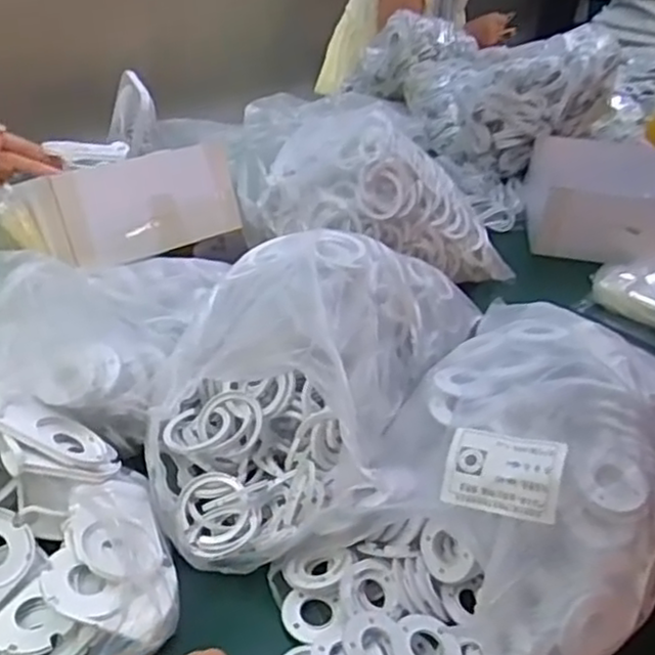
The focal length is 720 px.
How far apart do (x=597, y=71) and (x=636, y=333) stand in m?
0.42

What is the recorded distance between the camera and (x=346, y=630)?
434 mm

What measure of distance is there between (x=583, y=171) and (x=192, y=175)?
0.74 metres

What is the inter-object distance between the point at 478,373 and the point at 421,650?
7.83 inches

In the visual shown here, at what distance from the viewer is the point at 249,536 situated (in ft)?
1.58

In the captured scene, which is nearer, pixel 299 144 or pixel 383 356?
pixel 383 356

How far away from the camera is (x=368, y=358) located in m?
0.52

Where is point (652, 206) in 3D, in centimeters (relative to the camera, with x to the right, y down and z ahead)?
(39.1, -14.4, 89.8)

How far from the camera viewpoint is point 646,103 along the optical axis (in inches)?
59.50

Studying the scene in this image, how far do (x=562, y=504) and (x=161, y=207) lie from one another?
18.53 inches

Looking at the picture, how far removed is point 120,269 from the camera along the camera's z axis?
67.3 cm

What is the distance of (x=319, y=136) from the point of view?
796mm

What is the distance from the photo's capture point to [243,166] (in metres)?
0.79

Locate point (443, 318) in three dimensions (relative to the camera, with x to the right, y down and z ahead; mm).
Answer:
(98, -6, 618)

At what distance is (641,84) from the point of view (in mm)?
1607

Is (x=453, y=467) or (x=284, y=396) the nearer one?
(x=453, y=467)

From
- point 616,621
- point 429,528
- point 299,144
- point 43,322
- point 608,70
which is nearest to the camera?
point 616,621

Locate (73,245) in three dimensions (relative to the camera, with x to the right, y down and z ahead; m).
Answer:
(-0.231, -0.074, 0.655)

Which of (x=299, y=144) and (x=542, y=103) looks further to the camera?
(x=542, y=103)

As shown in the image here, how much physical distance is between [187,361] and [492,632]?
10.57 inches

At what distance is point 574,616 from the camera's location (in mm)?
397

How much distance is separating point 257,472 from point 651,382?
289 millimetres

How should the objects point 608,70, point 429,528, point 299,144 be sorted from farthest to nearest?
point 608,70, point 299,144, point 429,528
